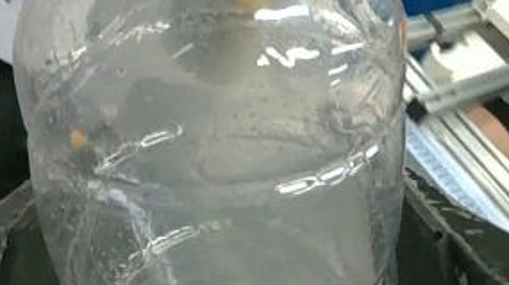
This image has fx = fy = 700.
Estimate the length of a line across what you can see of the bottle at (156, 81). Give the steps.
Real size ~ 5.6 cm
Edges: (18, 81), (402, 81)
Size in pixels = 402 - 18 = 384 px
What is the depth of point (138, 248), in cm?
9.3
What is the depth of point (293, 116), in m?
0.091
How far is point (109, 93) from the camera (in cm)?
9.0
